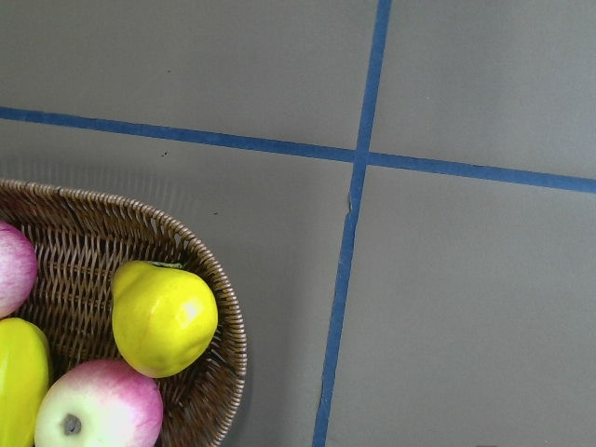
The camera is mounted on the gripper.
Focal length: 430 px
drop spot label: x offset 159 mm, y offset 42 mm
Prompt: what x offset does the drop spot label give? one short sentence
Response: the x offset is 159 mm.

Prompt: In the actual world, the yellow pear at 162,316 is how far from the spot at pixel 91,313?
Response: Roughly 110 millimeters.

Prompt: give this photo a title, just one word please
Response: fruit

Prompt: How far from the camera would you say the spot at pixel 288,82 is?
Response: Roughly 339 millimeters.

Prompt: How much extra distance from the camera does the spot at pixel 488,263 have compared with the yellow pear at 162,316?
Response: Roughly 52 millimeters.

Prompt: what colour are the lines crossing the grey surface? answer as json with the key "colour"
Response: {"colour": "blue"}

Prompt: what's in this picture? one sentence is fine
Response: a woven basket holding yellow and pink fruit sits on a grey surface marked with crossing blue lines.

